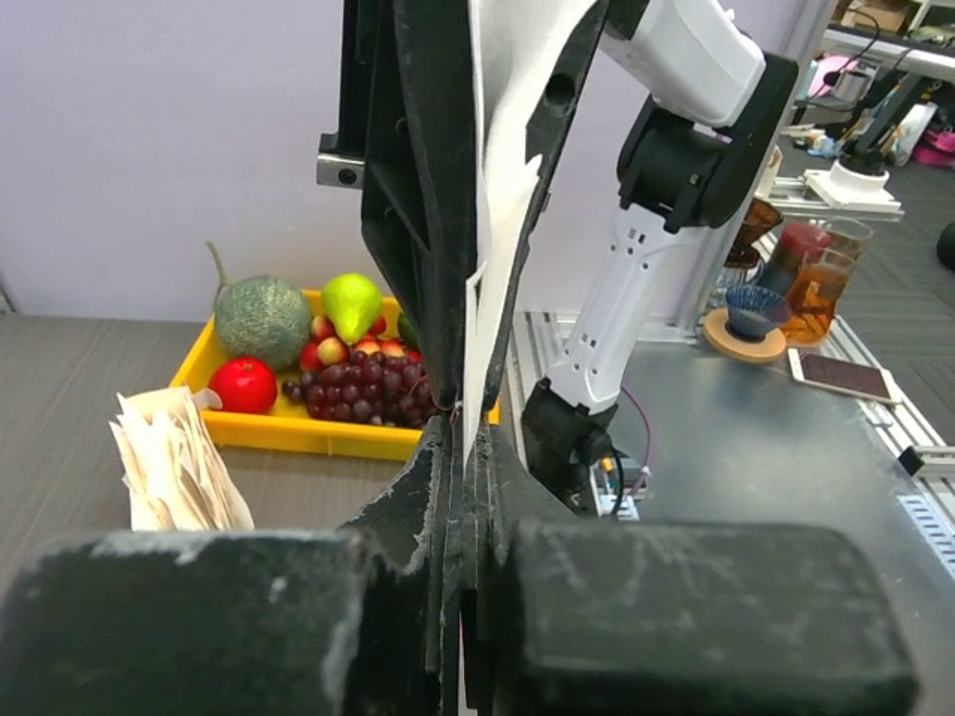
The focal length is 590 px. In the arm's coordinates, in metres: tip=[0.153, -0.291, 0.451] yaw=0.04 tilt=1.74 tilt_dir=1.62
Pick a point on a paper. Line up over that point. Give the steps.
Paper: pixel (518, 36)
Where the gripper would land: (465, 432)
Gap right in the image ≈ 0.006 m
Gap up in the image ≈ 0.028 m
Image right, in the arm's axes = (cos(yaw), sin(yaw)) = (cos(0.04), sin(0.04)) = (0.999, 0.040)
Image up, in the arm's axes = (-sin(yaw), cos(yaw)) = (-0.040, 0.999)
Move = gap right × image right + gap up × image up = 0.006 × (0.999, 0.040) + 0.028 × (-0.040, 0.999) = (0.005, 0.028) m
Goal = tip + move = (0.153, -0.291) + (0.005, 0.028) = (0.158, -0.263) m
Distance to move = √(0.005² + 0.028²) = 0.028 m
Lined up already (within 0.02 m)? 0.028 ≥ 0.02, so no
